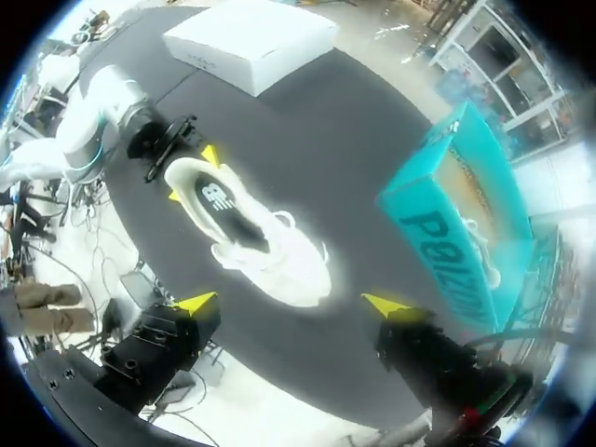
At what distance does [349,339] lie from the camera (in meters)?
0.32

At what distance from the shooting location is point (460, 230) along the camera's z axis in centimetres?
18.9

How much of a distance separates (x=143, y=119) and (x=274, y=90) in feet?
0.87

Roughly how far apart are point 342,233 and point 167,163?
1.140 feet

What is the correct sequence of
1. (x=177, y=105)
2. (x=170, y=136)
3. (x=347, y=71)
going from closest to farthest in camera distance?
(x=170, y=136) → (x=177, y=105) → (x=347, y=71)

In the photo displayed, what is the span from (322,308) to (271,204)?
0.659 ft

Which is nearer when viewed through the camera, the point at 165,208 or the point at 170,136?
the point at 170,136

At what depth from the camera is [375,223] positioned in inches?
13.17

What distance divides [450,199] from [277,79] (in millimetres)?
397

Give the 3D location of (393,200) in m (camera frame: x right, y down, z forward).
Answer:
(0.166, -0.041, 0.290)

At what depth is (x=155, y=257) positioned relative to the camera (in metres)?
0.31

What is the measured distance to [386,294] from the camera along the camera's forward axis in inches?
12.85

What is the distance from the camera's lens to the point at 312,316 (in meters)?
0.32

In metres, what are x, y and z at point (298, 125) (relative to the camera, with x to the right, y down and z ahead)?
(0.012, -0.191, 0.340)

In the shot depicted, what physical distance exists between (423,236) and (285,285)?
9.40 inches

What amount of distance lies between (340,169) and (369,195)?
0.07 meters

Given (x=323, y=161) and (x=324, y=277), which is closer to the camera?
(x=324, y=277)

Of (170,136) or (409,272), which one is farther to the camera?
(409,272)

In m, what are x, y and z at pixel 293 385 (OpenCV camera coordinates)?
(0.004, 0.326, 0.306)

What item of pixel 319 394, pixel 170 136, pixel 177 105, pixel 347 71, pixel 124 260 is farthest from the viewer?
pixel 124 260

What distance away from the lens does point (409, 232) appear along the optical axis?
1.009 feet

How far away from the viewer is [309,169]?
33.5 cm

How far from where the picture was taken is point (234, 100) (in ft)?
1.11
